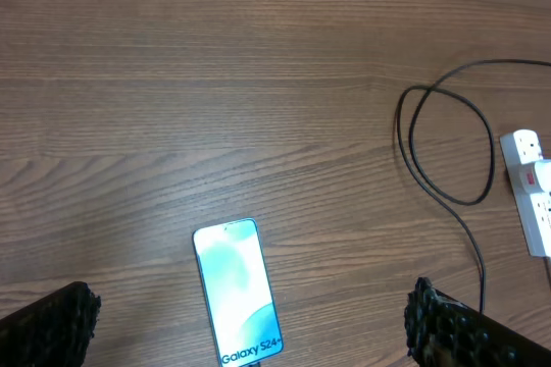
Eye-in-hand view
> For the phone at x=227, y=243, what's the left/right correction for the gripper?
3.3 centimetres to the left
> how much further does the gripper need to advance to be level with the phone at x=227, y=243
24.1 centimetres
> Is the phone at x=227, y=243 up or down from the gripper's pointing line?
down
